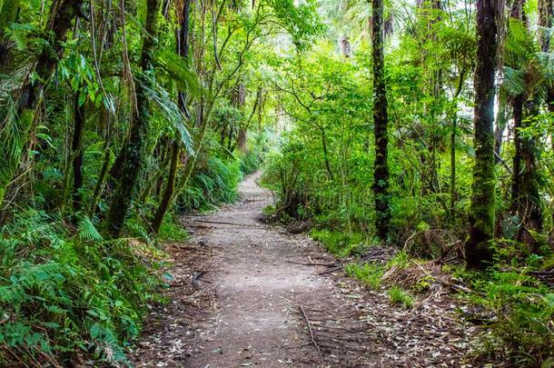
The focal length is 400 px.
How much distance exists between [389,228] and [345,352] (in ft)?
15.4

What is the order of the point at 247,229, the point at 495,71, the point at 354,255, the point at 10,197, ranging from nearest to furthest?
1. the point at 10,197
2. the point at 495,71
3. the point at 354,255
4. the point at 247,229

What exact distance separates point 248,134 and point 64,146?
18.9 meters

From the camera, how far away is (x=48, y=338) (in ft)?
10.2

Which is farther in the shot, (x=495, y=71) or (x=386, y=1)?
(x=386, y=1)

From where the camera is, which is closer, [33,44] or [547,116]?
[33,44]

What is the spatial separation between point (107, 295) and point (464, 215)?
6241 millimetres

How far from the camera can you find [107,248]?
4879 mm

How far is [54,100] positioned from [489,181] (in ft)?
20.2

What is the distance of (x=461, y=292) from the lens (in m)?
5.07

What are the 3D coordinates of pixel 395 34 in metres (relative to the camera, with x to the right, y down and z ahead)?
(4.79, -6.06, 16.28)

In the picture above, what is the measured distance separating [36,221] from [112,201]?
5.23ft

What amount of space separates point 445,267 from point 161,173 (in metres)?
5.54

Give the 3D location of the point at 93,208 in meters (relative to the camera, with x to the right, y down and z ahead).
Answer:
(-2.44, 0.33, 5.37)

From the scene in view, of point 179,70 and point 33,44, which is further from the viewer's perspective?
point 179,70

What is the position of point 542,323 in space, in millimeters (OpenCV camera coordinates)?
(2170, 1135, 3287)

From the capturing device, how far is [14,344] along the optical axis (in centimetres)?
269

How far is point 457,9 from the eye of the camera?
8.33 metres

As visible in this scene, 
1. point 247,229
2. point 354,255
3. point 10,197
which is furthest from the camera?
point 247,229

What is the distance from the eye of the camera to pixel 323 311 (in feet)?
17.4

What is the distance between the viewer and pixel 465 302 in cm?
491

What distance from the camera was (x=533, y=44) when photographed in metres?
6.89

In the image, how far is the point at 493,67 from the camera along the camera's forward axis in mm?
5391
